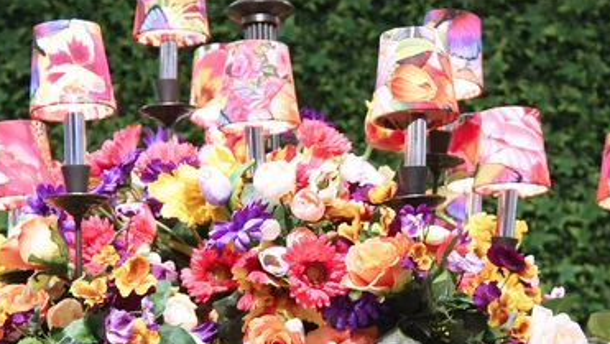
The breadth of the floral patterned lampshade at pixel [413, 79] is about 0.12 metres.
